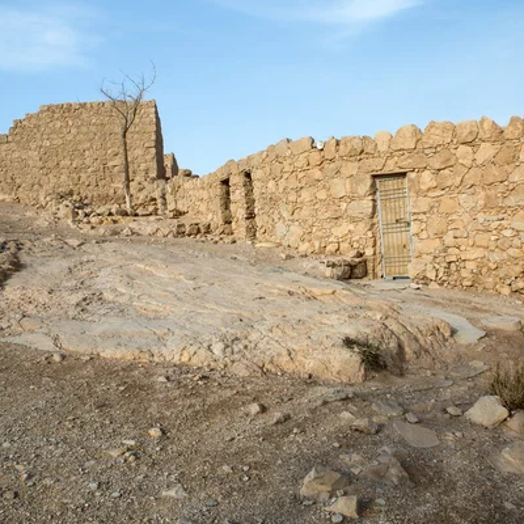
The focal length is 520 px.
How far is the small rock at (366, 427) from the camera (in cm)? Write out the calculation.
Endpoints: (351, 422), (379, 430)
Real span: about 18.0 cm
Span in the image = sqrt((379 - 351)^2 + (430 - 422)^2) = 29 px
Distance from the camera = focal length * real span / span in the image = 520 * 18.0 / 29 = 322.8 cm
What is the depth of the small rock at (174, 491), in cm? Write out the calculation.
Endpoints: (160, 496), (183, 487)
Real span: about 11.9 cm
Span in the image = sqrt((183 - 160)^2 + (496 - 487)^2) = 25 px
Distance from the camera = focal length * real span / span in the image = 520 * 11.9 / 25 = 247.5 cm
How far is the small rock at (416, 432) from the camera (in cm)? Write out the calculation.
Endpoints: (395, 431), (440, 441)
Real span: about 29.0 cm
Span in the image = sqrt((440 - 395)^2 + (441 - 431)^2) = 46 px
Distance from the camera = focal length * real span / span in the image = 520 * 29.0 / 46 = 327.8 cm
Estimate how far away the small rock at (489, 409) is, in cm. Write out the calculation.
Endpoints: (468, 420), (500, 399)
Real span: about 26.2 cm
Span in the image = sqrt((500 - 468)^2 + (420 - 399)^2) = 38 px
Distance from the camera = focal length * real span / span in the image = 520 * 26.2 / 38 = 358.5 cm
